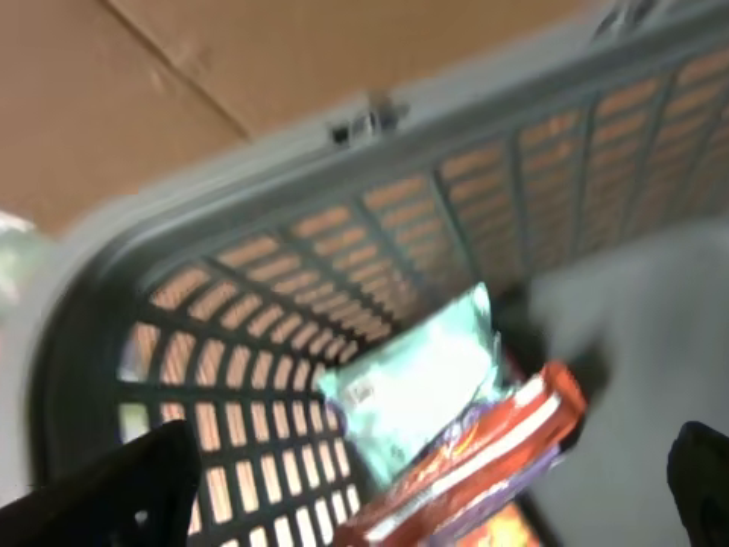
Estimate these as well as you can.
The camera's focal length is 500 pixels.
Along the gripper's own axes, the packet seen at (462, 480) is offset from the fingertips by 2 cm right, 17 cm down and 14 cm forward.
